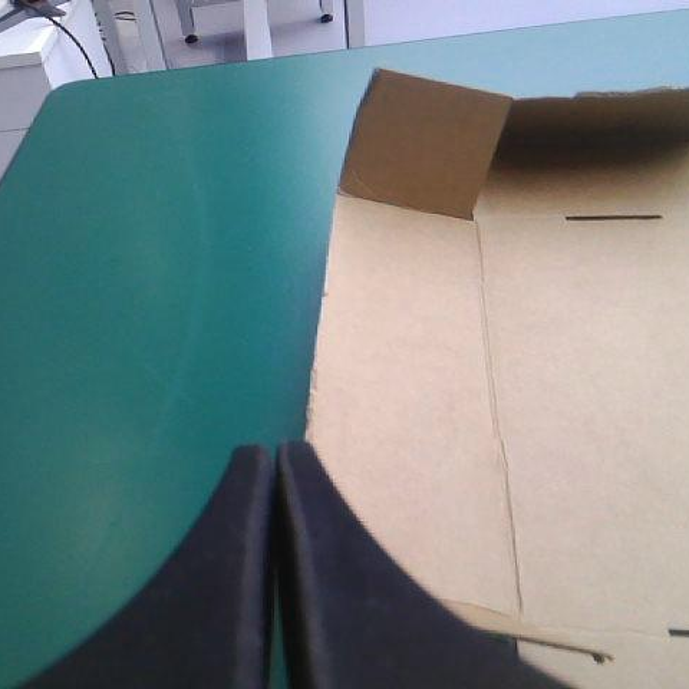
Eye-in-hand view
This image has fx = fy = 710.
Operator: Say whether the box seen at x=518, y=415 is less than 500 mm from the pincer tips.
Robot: yep
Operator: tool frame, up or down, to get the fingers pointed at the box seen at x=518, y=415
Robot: down
